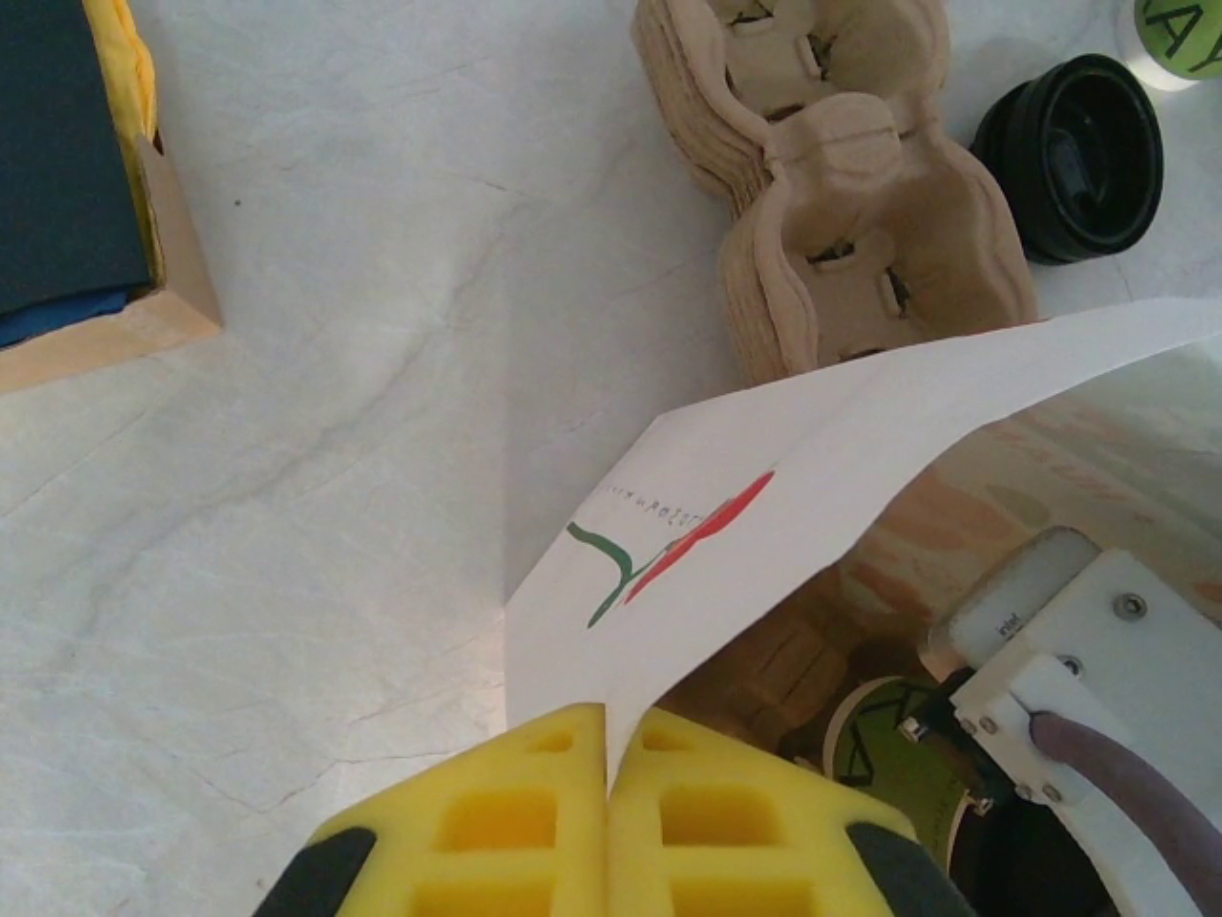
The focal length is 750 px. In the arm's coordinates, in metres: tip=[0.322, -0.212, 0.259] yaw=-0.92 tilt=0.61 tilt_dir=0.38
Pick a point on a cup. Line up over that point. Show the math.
Cup: at (888, 755)
Spot straight below the gripper: (503, 613)
Offset right in the picture ≈ 0.123 m
Offset up in the picture ≈ -0.045 m
Picture right, in the arm's axes = (cos(yaw), sin(yaw)) = (cos(-0.92), sin(-0.92)) = (0.606, -0.796)
Picture up, in the arm's axes = (-sin(yaw), cos(yaw)) = (0.796, 0.606)
Move = offset right * picture right + offset up * picture up = 0.123 * (0.606, -0.796) + (-0.045) * (0.796, 0.606) = (0.039, -0.125) m
New position = tip + move = (0.322, -0.212) + (0.039, -0.125) = (0.361, -0.337) m
Distance to move = sqrt(0.039^2 + (-0.125)^2) = 0.131 m
Already lined up (within 0.02 m)? 0.131 >= 0.02, so no
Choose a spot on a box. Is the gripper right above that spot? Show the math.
Box: at (77, 191)
Spot straight below the gripper: (503, 613)
Offset right in the picture ≈ -0.156 m
Offset up in the picture ≈ 0.154 m
Picture right, in the arm's axes = (cos(yaw), sin(yaw)) = (cos(-0.92), sin(-0.92)) = (0.606, -0.796)
Picture up, in the arm's axes = (-sin(yaw), cos(yaw)) = (0.796, 0.606)
Move = offset right * picture right + offset up * picture up = -0.156 * (0.606, -0.796) + 0.154 * (0.796, 0.606) = (0.028, 0.217) m
New position = tip + move = (0.322, -0.212) + (0.028, 0.217) = (0.350, 0.005) m
Distance to move = sqrt(0.028^2 + 0.217^2) = 0.219 m
Lined up (within 0.02 m)? 0.219 >= 0.02, so no
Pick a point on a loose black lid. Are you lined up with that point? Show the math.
Loose black lid: at (1079, 153)
Spot straight below the gripper: (503, 613)
Offset right in the picture ≈ 0.274 m
Offset up in the picture ≈ 0.214 m
Picture right, in the arm's axes = (cos(yaw), sin(yaw)) = (cos(-0.92), sin(-0.92)) = (0.606, -0.796)
Picture up, in the arm's axes = (-sin(yaw), cos(yaw)) = (0.796, 0.606)
Move = offset right * picture right + offset up * picture up = 0.274 * (0.606, -0.796) + 0.214 * (0.796, 0.606) = (0.336, -0.088) m
New position = tip + move = (0.322, -0.212) + (0.336, -0.088) = (0.658, -0.300) m
Distance to move = sqrt(0.336^2 + (-0.088)^2) = 0.347 m
Lined up (within 0.02 m)? 0.347 >= 0.02, so no
